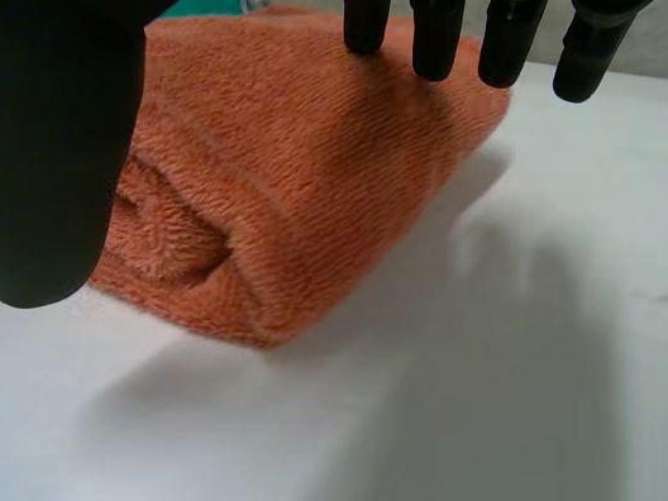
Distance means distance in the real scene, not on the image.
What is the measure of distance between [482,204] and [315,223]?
0.121 meters

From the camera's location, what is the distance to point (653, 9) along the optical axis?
54.5cm

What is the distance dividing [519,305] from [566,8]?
22.30 inches

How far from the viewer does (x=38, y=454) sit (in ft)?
0.407

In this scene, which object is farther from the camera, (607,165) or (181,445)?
(607,165)

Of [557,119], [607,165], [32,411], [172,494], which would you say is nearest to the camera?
[172,494]

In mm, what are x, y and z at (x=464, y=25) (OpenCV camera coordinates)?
(175, -300, 661)

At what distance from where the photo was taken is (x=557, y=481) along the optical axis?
11.3 centimetres

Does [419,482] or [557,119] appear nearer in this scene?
[419,482]

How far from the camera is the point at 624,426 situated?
0.124m

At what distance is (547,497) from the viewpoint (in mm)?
110

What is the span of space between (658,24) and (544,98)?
24.3cm

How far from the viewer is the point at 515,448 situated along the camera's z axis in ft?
0.394

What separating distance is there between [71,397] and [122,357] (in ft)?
0.058

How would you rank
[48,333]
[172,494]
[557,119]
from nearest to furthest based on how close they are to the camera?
[172,494]
[48,333]
[557,119]

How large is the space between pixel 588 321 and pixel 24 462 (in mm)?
166

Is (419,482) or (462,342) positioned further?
(462,342)

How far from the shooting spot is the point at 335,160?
14.8cm

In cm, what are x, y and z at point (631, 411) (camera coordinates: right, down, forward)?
(7.8, 4.2, 12.8)

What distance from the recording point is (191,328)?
0.540 feet

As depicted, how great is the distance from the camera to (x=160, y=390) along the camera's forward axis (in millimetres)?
141

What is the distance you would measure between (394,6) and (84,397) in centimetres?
70.2

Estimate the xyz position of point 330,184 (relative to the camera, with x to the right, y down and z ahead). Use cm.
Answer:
(-0.1, -1.9, 14.5)
